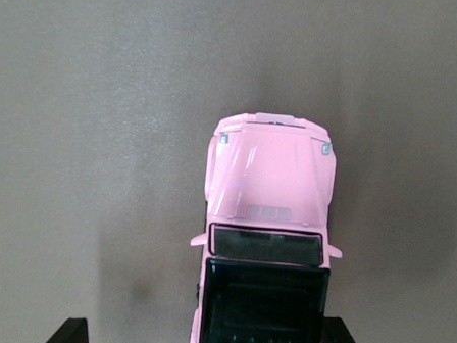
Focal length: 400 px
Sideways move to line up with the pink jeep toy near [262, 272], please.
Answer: Taken left-right from the claw, the pink jeep toy near [262, 272] is located 21 mm right.
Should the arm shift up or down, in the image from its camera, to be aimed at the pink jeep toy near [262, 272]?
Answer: In my own camera frame, to point at the pink jeep toy near [262, 272] I have to go up.
